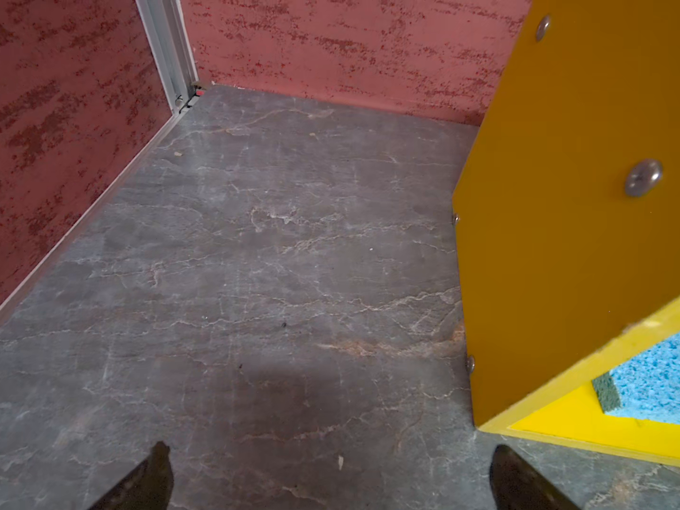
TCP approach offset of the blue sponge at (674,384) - 0.08 m
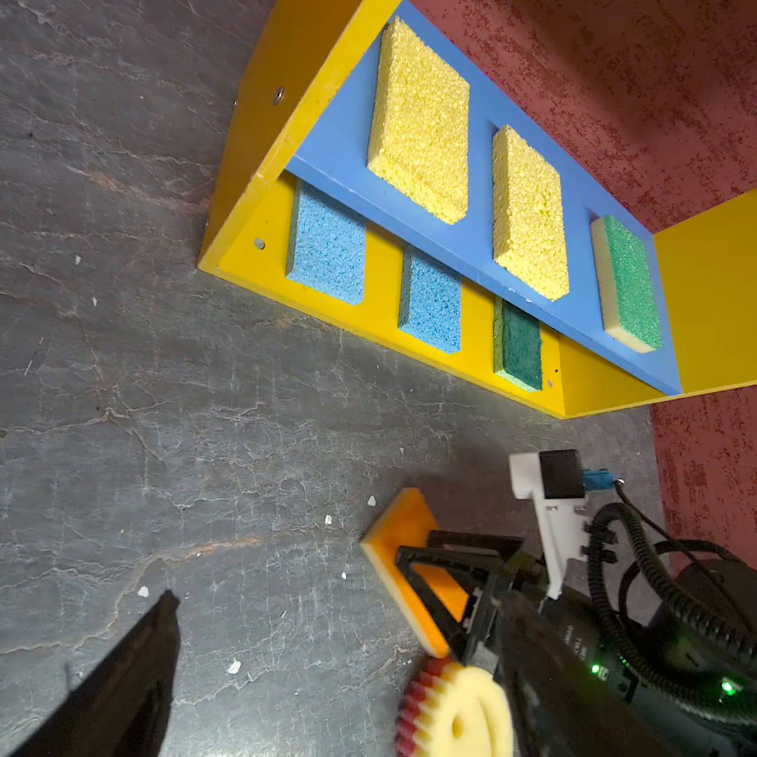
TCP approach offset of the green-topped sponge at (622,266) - 0.34 m
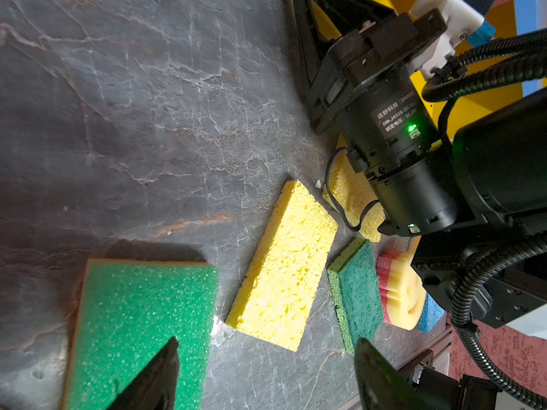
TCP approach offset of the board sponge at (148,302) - 0.03 m
